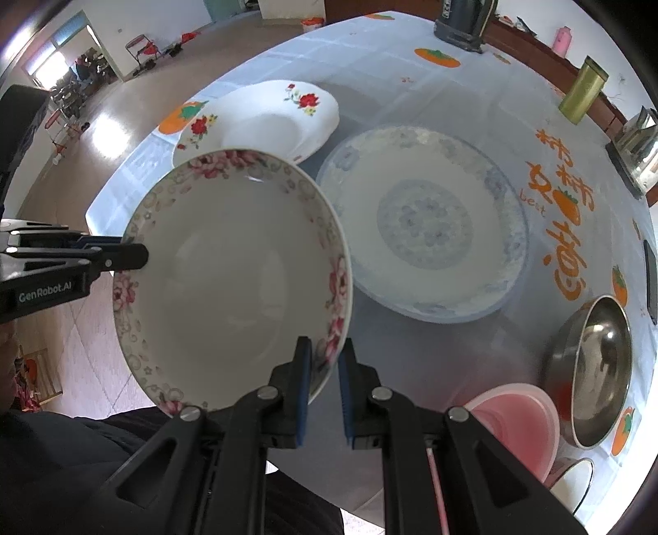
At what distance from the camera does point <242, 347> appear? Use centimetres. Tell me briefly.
14.6 centimeters or so.

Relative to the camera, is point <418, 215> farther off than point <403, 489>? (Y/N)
Y.

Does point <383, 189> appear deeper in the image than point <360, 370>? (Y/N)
Y.

